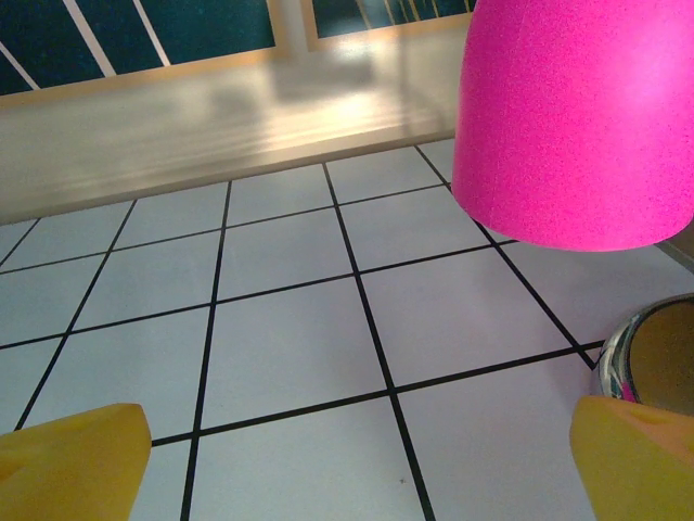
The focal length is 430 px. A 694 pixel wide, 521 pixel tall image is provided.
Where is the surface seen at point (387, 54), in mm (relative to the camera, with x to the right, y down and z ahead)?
(43, -218, 442)

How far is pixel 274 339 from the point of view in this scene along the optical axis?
0.259m

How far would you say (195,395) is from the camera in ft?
0.764

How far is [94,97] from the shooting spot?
0.419 metres

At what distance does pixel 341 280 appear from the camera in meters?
0.297

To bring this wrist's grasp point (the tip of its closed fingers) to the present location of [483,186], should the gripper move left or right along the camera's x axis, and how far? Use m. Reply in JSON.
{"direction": "right", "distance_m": 0.047}

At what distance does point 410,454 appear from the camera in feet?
0.628

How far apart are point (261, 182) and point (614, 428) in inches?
15.85

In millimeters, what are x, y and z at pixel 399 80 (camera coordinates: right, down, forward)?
(57, -198, 459)

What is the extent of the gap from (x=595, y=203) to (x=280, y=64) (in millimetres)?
380

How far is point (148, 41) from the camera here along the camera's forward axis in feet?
1.318

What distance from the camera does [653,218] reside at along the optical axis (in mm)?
132

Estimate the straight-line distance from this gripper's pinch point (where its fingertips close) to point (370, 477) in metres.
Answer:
0.109

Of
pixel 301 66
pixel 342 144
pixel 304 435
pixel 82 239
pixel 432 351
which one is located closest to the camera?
pixel 304 435

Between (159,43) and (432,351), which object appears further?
(159,43)

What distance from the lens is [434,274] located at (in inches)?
11.39

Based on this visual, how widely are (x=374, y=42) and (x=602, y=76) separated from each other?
14.32 inches

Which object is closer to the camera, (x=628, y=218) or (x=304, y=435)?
(x=628, y=218)

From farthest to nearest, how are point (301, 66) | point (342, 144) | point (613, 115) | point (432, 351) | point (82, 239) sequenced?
point (342, 144), point (301, 66), point (82, 239), point (432, 351), point (613, 115)

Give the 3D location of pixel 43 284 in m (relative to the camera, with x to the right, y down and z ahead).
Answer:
(-0.243, 0.016, 0.340)

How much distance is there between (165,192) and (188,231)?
0.107m

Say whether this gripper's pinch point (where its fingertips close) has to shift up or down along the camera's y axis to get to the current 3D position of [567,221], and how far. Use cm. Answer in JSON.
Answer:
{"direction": "up", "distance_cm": 4.8}

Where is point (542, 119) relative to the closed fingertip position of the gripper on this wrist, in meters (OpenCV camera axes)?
(0.057, -0.078, 0.036)

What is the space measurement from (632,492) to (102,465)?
9.5 cm

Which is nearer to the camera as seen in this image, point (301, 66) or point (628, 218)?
point (628, 218)

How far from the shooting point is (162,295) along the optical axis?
308 mm

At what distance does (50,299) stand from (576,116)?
1.181 ft
